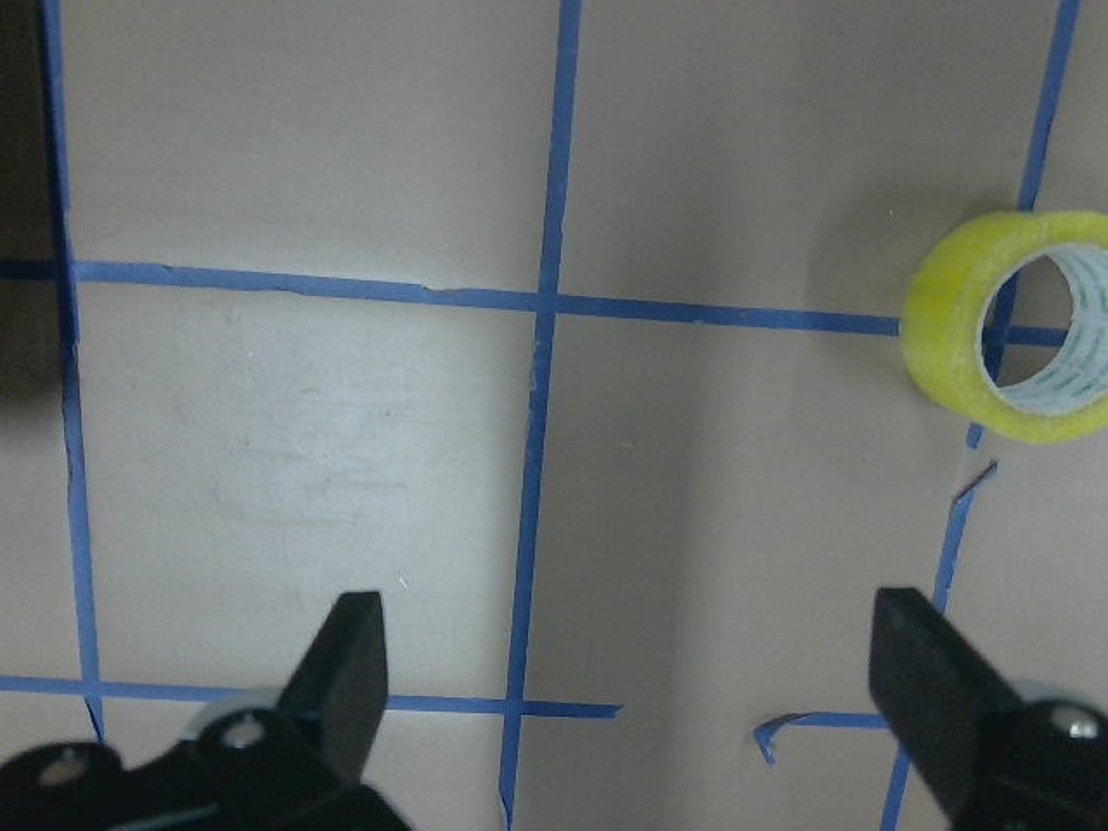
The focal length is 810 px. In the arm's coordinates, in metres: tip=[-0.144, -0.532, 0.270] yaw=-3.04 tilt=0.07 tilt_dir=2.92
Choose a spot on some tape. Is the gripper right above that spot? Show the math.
Tape: at (1060, 405)
Going straight down, the gripper lands at: (569, 371)
Error right in the picture ≈ 0.239 m
Error up in the picture ≈ -0.016 m
Picture right, in the arm's axes = (cos(yaw), sin(yaw)) = (cos(-3.04), sin(-3.04)) = (-0.995, -0.101)
Picture up, in the arm's axes = (-sin(yaw), cos(yaw)) = (0.101, -0.995)
Move = error right × picture right + error up × picture up = 0.239 × (-0.995, -0.101) + (-0.016) × (0.101, -0.995) = (-0.239, -0.008) m
Goal = tip + move = (-0.144, -0.532) + (-0.239, -0.008) = (-0.383, -0.540) m
Distance to move = √((-0.239)² + (-0.008)²) = 0.239 m
Lined up (within 0.02 m)? 0.239 ≥ 0.02, so no
